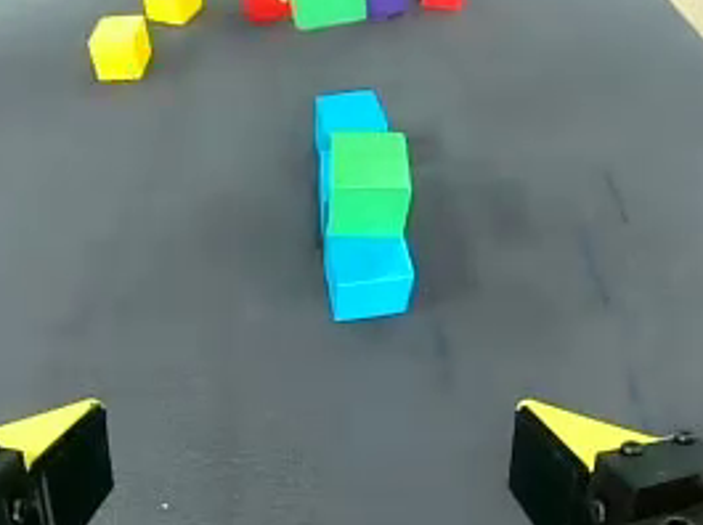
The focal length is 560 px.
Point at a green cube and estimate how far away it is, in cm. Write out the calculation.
Location: (370, 160)
Endpoints: (367, 133), (367, 237)
Apparent size = 237 − 133 = 104 px
Physical size ≈ 4.0 cm
Depth = focal length × physical size / apparent size = 560 × 4.0 / 104 = 21.5 cm
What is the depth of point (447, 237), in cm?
25.9
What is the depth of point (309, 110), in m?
0.32
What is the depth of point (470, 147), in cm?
29.7
